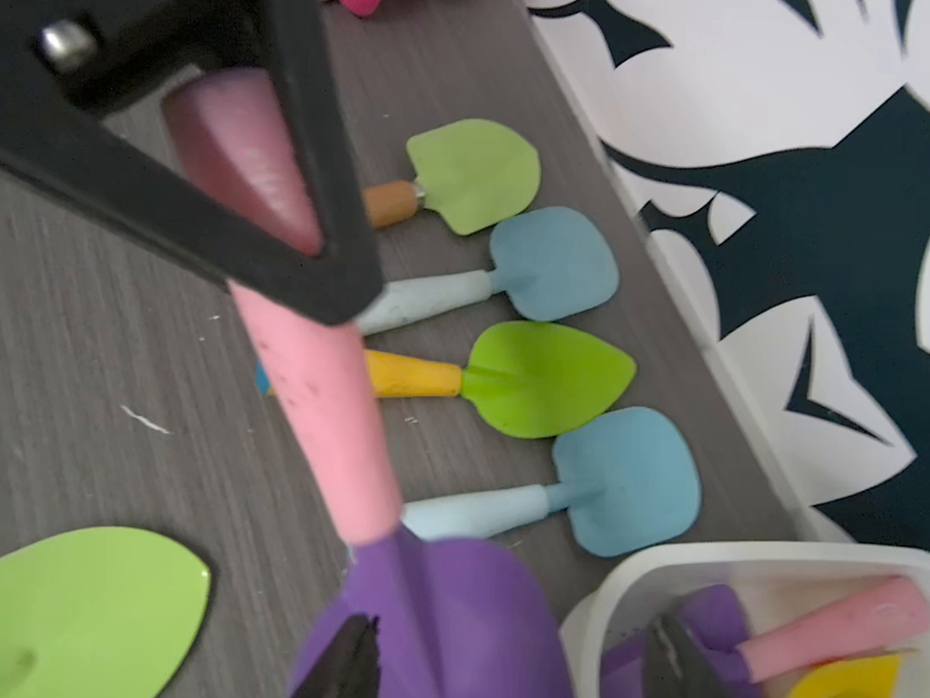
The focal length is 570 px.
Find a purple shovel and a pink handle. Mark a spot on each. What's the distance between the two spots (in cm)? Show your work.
Purple shovel: at (440, 673), depth ≈ 14.7 cm
Pink handle: at (885, 616), depth ≈ 28.5 cm
Gap across the image ≈ 21.2 cm
Depth gap = 28.5 - 14.7 = 13.8 cm
Straight-line distance = √(gap across the image² + depth gap²) = √(21.2² + 13.8²) = 25.3 cm
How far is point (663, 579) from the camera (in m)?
0.258
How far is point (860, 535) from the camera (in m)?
0.368
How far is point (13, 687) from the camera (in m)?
0.209
